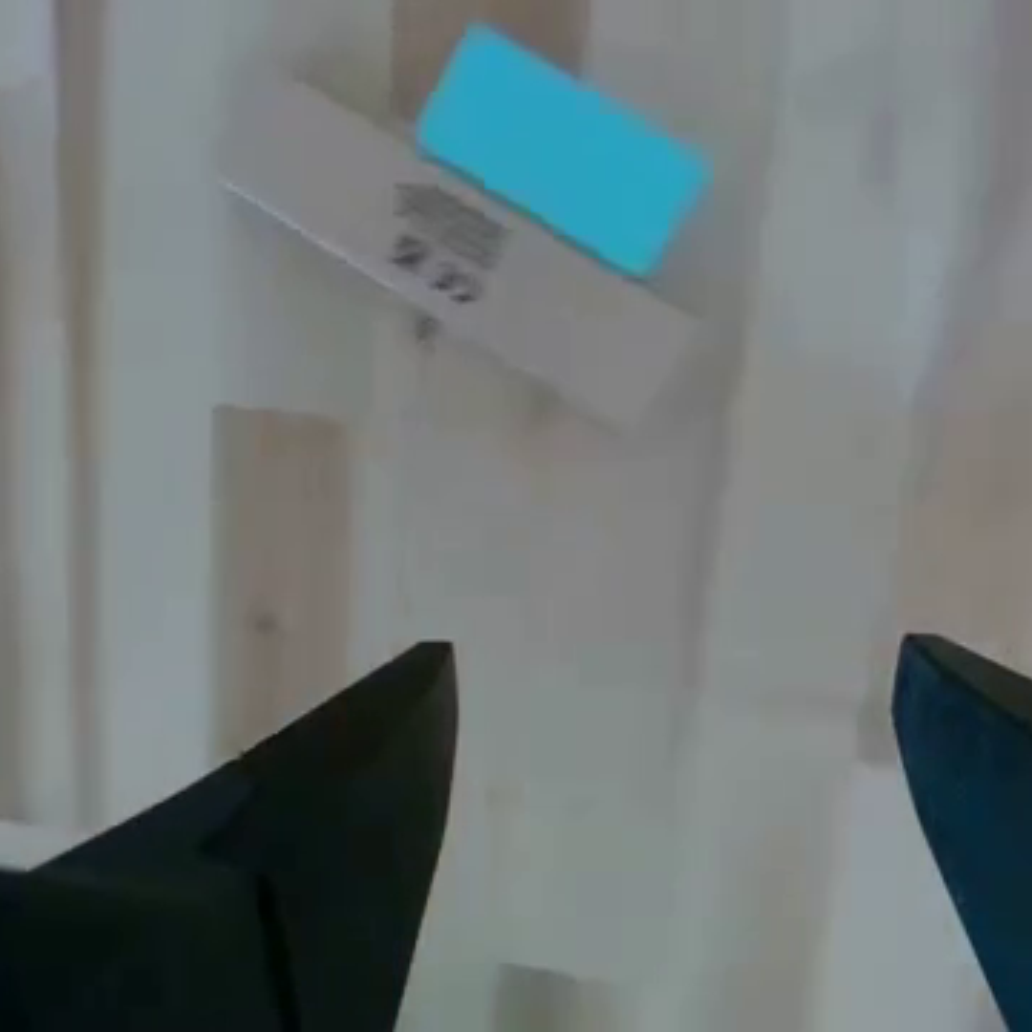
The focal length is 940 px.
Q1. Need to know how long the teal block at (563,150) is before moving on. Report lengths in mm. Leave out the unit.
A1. 62

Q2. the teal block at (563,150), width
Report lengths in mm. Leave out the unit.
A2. 30

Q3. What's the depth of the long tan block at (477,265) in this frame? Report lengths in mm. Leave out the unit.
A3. 212

